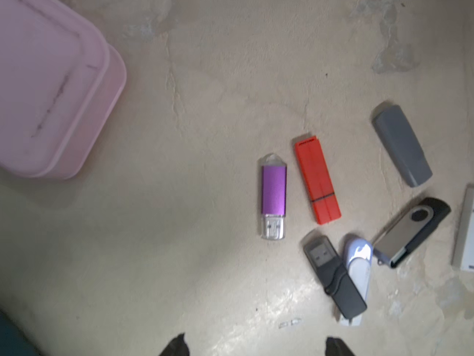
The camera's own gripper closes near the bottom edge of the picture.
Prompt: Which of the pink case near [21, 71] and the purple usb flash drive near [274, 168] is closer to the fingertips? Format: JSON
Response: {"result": "purple usb flash drive"}

